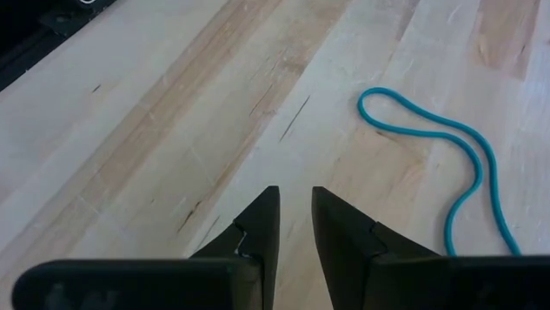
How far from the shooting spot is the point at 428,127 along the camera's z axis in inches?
6.72

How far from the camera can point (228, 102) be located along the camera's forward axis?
0.168m

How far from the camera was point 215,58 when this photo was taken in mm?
181

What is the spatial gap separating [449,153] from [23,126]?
239 millimetres

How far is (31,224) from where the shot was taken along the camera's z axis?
13.1cm

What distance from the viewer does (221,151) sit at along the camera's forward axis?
154mm

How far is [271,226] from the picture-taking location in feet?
0.240

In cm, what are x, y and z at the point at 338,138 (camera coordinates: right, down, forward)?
(3.6, -0.9, 16.3)

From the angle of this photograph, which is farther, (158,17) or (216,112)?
(158,17)

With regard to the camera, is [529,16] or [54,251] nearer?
[54,251]

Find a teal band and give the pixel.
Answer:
(434,134)

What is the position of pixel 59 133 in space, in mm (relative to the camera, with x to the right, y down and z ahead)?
(-117, -12, 151)

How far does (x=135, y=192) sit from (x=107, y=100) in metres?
0.061

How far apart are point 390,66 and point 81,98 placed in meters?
0.193

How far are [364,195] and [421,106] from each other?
0.074 meters

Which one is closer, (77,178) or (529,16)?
(77,178)

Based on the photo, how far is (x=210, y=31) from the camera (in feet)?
0.625

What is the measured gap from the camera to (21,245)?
127mm
